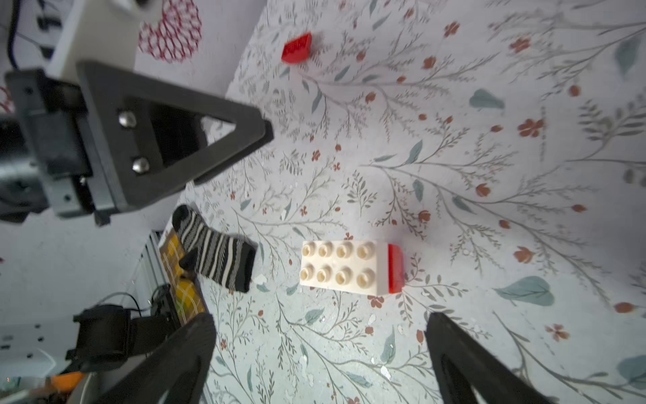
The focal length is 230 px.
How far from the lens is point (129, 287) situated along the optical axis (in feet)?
2.218

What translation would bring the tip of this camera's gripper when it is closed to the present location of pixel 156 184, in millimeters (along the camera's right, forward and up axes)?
(-80, 14, 57)

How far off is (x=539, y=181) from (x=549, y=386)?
0.137 metres

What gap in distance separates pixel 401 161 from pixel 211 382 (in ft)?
1.383

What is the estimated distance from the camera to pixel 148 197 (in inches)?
4.25

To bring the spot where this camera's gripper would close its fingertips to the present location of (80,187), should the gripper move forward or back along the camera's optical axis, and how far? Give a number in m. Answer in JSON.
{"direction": "forward", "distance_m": 0.023}

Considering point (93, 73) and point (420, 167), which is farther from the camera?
point (420, 167)

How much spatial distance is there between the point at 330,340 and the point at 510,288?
17.9cm

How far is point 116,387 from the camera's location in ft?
0.194

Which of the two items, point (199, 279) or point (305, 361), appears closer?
point (305, 361)

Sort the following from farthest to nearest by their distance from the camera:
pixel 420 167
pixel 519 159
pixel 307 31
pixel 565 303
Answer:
pixel 307 31 > pixel 420 167 > pixel 519 159 > pixel 565 303

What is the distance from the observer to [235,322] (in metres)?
0.357

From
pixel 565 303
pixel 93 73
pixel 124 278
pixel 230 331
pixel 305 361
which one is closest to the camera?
pixel 93 73

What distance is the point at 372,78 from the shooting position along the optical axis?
12.17 inches

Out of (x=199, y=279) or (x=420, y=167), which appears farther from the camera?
(x=199, y=279)

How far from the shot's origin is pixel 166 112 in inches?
4.59

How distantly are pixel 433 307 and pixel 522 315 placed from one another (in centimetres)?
6.1

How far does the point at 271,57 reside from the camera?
49.0cm

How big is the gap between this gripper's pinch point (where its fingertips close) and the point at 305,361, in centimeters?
21.7

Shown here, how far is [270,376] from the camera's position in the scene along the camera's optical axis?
29.3cm

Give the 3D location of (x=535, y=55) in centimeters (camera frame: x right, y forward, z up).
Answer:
(19.5, 20.4, 12.0)

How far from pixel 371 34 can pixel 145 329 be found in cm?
60.3

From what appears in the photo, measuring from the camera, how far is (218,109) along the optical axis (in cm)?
12.1

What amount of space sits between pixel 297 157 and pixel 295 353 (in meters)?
0.254

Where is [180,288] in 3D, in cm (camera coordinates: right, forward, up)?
(-27.7, 44.6, -16.7)

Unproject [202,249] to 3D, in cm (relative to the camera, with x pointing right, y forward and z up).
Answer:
(-24.1, 45.9, -9.8)

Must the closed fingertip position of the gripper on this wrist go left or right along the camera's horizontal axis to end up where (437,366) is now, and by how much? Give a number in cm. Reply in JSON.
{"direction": "right", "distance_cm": 4.5}
